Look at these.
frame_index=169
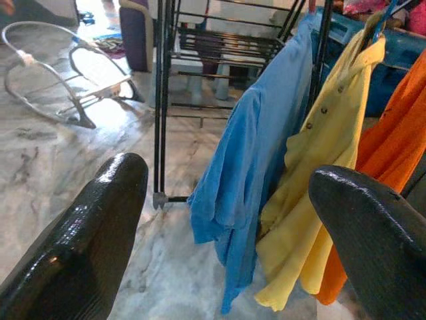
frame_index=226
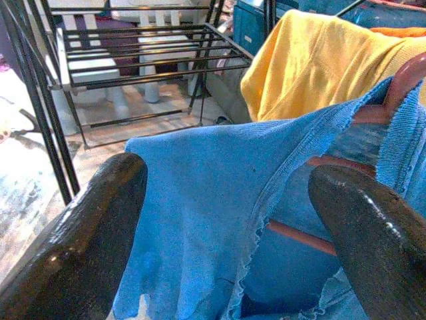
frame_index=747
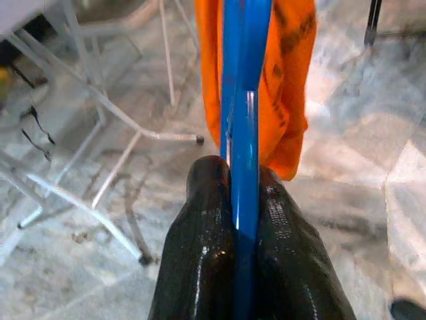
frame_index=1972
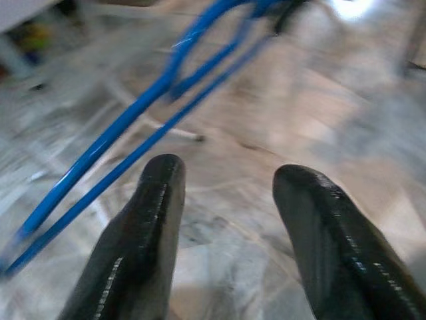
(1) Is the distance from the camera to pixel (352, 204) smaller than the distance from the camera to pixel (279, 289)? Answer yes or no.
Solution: Yes.
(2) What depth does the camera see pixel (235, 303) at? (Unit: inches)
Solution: 29.8 inches.
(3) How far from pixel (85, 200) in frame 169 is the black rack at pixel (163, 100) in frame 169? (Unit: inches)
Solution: 34.4 inches.
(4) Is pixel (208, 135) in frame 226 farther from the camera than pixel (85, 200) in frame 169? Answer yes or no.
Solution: Yes.
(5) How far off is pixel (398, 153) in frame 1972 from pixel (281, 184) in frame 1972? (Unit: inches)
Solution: 39.4 inches.
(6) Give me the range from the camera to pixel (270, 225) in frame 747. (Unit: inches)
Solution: 2.5 inches.
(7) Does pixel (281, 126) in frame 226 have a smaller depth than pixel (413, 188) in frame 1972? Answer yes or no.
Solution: Yes.
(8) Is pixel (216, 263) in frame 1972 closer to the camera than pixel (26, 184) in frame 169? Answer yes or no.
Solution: Yes.
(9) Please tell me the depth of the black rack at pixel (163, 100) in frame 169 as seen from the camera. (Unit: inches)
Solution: 35.7 inches.
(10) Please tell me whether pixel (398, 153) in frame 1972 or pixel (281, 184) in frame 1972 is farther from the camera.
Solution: Pixel (398, 153) in frame 1972.
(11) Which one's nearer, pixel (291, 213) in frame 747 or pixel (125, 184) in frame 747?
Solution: Pixel (291, 213) in frame 747.
